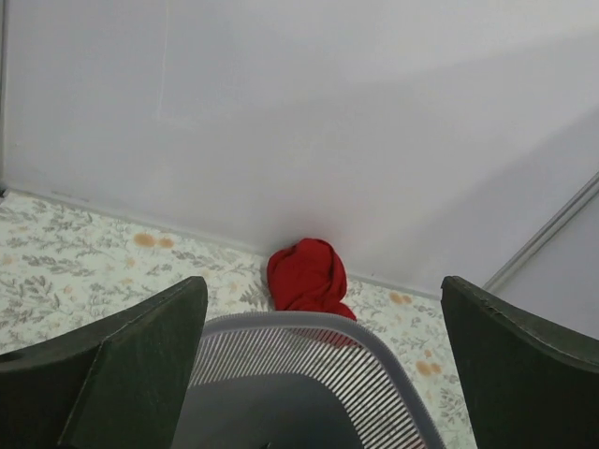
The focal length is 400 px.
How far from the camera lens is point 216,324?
1.239 feet

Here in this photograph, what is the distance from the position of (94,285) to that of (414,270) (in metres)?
0.740

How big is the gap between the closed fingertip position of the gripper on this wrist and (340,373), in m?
0.343

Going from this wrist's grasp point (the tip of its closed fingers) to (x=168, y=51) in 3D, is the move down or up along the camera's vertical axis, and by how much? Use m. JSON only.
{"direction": "up", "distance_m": 0.292}

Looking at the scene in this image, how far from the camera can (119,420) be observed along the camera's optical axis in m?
0.090

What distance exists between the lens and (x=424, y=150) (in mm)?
818

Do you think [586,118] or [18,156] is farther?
[586,118]

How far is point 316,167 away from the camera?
0.816 metres

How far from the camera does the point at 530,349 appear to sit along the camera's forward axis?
0.080 metres

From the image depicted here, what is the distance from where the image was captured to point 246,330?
40.2cm

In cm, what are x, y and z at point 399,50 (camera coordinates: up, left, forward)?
(30.0, -17.3, 68.1)

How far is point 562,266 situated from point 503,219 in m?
0.190

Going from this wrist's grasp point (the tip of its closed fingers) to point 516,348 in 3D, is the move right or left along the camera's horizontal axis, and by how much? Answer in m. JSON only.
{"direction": "right", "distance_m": 0.039}

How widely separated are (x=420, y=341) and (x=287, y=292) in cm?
36.5

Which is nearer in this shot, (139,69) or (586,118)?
(139,69)

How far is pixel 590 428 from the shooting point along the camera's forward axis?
0.201 feet

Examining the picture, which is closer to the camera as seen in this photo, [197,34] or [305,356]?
[305,356]

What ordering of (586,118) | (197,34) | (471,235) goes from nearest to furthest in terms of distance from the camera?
(197,34)
(586,118)
(471,235)

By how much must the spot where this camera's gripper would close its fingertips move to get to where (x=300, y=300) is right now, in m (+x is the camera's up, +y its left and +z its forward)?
(-0.133, 0.006, 0.662)

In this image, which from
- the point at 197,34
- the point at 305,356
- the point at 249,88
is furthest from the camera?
the point at 249,88

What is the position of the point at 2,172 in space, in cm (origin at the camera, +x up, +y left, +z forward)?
(9.2, 52.4, 75.3)

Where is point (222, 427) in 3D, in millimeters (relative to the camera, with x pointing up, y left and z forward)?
(-255, 96, 509)

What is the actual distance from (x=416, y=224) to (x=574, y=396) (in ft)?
2.990

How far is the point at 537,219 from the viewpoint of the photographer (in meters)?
0.984

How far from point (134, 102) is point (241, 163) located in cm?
20.8

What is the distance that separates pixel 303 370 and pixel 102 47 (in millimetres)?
564

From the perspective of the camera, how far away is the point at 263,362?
447 millimetres
